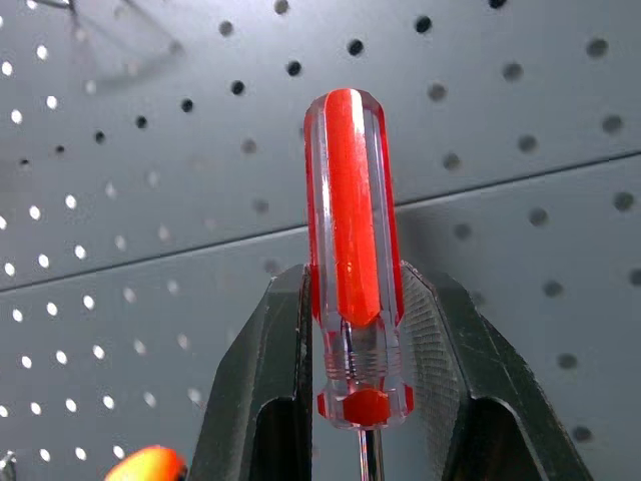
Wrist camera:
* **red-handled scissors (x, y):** not in frame
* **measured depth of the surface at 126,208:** 21.3 cm
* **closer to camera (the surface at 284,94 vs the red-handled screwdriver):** the red-handled screwdriver
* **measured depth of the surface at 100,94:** 21.8 cm
